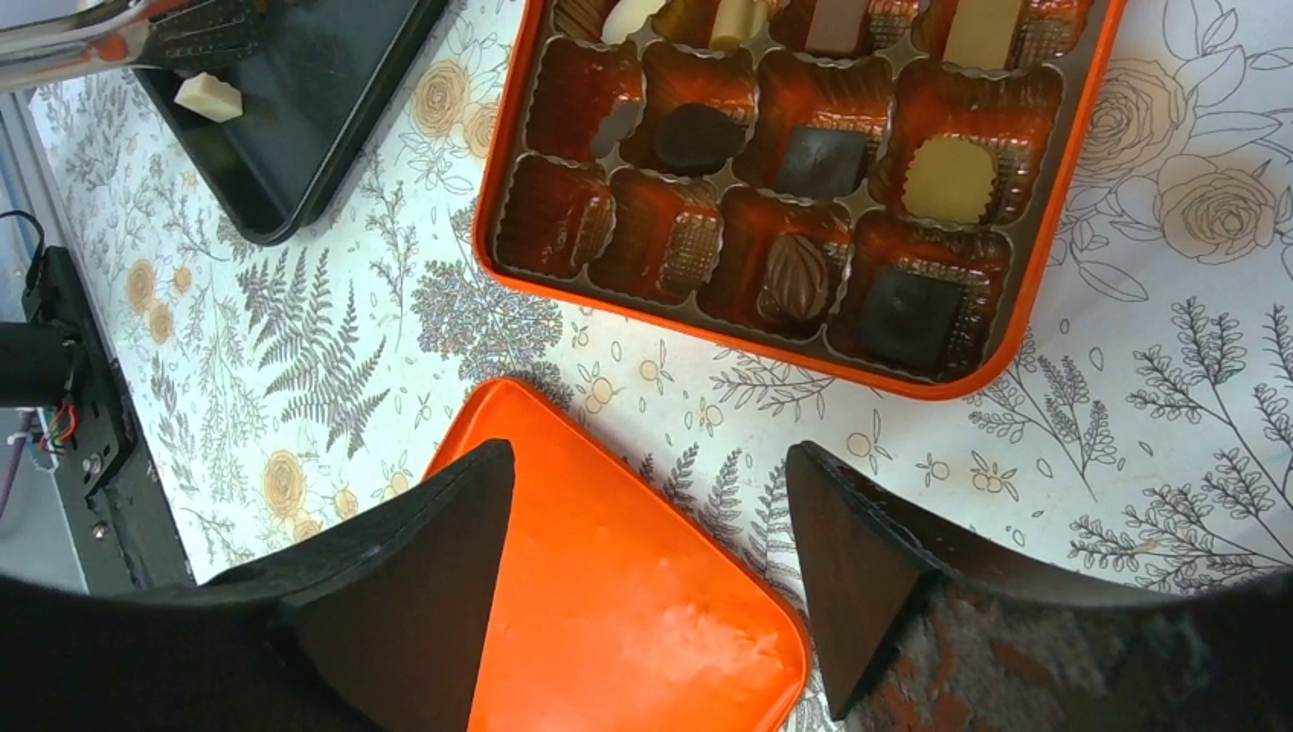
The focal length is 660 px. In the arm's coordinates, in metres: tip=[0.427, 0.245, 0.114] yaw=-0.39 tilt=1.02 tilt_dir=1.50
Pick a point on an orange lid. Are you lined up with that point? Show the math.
Orange lid: pixel (644, 639)
Going straight down, the gripper lands at: (786, 438)
Offset right in the picture ≈ -0.060 m
Offset up in the picture ≈ -0.081 m
Picture right, in the arm's axes = (cos(yaw), sin(yaw)) = (cos(-0.39), sin(-0.39)) = (0.925, -0.380)
Picture up, in the arm's axes = (-sin(yaw), cos(yaw)) = (0.380, 0.925)
Move = offset right × picture right + offset up × picture up = -0.060 × (0.925, -0.380) + (-0.081) × (0.380, 0.925) = (-0.086, -0.052) m
Goal = tip + move = (0.427, 0.245) + (-0.086, -0.052) = (0.341, 0.193) m
Distance to move = √((-0.086)² + (-0.052)²) = 0.100 m
Lined up (within 0.02 m)? 0.100 ≥ 0.02, so no
